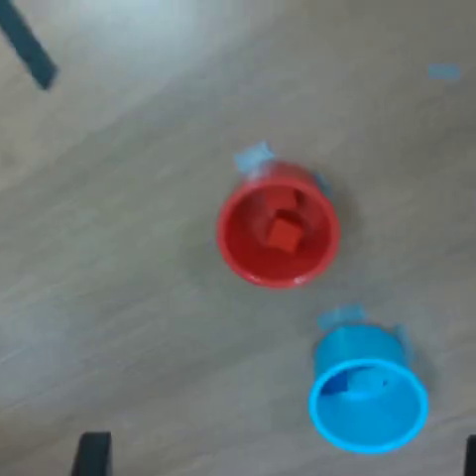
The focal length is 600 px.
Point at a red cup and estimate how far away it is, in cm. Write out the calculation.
Location: (279, 232)
Endpoints: (244, 181), (312, 279)
Apparent size = √((312 − 244)² + (279 − 181)²) = 119 px
Physical size ≈ 9.7 cm
Depth = focal length × physical size ÷ apparent size = 600 × 9.7 ÷ 119 = 48.9 cm
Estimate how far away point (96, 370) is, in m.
0.66
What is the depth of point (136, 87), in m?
0.53
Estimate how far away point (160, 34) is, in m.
0.51
